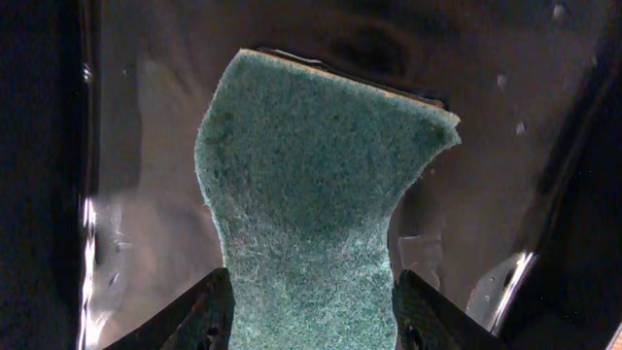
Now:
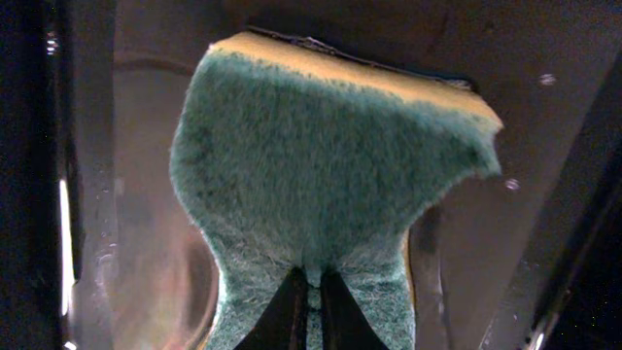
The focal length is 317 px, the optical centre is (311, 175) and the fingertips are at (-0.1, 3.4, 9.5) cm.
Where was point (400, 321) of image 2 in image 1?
[388, 310]
